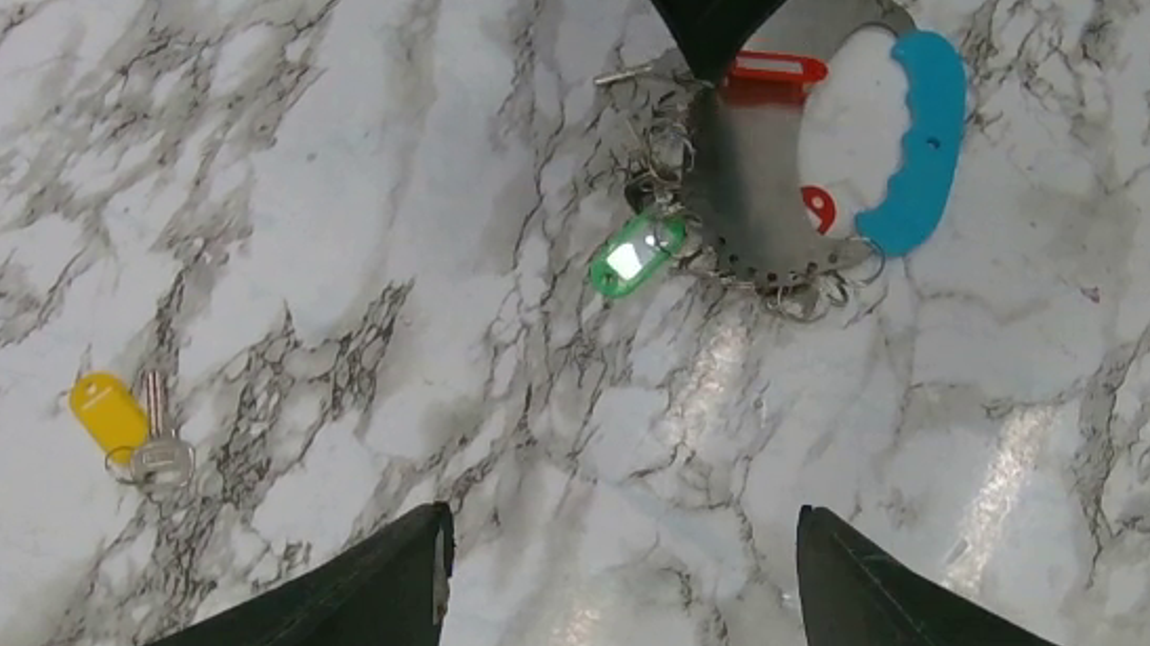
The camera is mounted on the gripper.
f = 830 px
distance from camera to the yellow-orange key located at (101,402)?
It's about 360 mm away.
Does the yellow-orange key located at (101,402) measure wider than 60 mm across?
no
